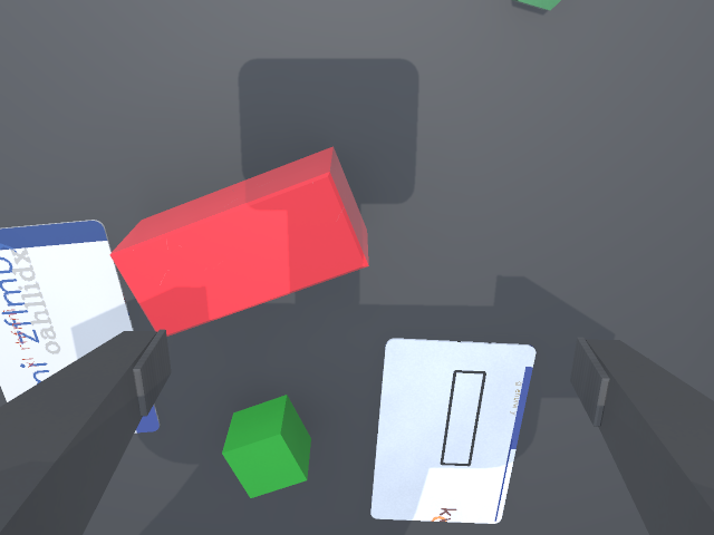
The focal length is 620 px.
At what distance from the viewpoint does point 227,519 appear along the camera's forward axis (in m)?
0.26

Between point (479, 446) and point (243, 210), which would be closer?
point (243, 210)

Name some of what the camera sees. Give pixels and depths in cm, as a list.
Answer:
- card (449,429): 23.7 cm
- block (244,244): 17.3 cm
- cube (268,447): 21.3 cm

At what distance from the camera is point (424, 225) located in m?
0.20

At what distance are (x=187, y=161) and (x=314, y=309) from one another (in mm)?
65

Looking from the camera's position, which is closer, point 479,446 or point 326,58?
point 326,58

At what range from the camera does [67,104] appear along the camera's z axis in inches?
7.35

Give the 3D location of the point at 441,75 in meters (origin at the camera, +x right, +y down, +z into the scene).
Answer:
(0.025, -0.057, 0.184)

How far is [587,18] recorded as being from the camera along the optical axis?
0.581ft

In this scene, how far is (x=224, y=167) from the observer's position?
0.640ft

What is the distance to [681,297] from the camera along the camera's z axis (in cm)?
21.4

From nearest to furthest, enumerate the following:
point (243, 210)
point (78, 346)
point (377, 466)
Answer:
point (243, 210) → point (78, 346) → point (377, 466)

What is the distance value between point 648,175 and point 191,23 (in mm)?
147

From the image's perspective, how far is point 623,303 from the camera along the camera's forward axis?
0.706 ft

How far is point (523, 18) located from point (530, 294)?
0.09 metres

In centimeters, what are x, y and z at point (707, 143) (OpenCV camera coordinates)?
(10.9, -3.9, 19.2)

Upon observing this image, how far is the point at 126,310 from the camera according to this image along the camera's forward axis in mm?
215

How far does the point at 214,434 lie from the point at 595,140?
0.561ft
